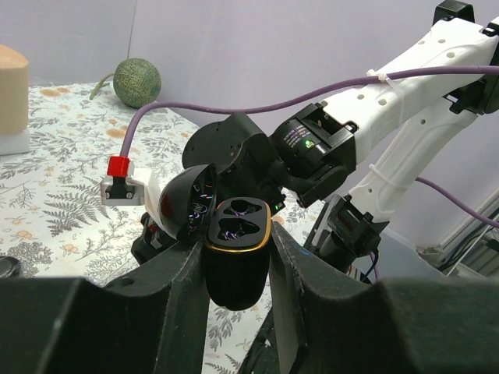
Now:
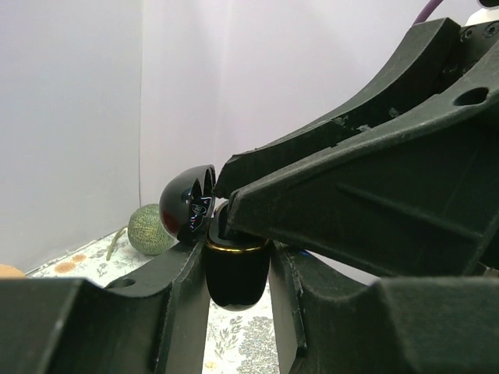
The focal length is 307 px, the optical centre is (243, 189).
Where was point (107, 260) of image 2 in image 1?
[90, 99]
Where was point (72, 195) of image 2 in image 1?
[64, 27]
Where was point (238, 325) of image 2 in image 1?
hidden
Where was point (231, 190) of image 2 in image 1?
moved
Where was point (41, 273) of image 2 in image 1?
[26, 91]
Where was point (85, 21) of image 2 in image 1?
out of view
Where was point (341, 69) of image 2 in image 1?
out of view
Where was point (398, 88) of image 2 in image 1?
moved
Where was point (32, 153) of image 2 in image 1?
out of view
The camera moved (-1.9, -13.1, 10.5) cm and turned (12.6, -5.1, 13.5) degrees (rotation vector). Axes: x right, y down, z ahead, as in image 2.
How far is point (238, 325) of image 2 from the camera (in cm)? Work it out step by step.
Match in image 1: hidden, so can't triangulate
Depth by eye ~ 57.0 cm
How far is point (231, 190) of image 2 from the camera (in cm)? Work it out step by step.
Match in image 1: it moved, so can't triangulate
Depth by eye ~ 12.4 cm
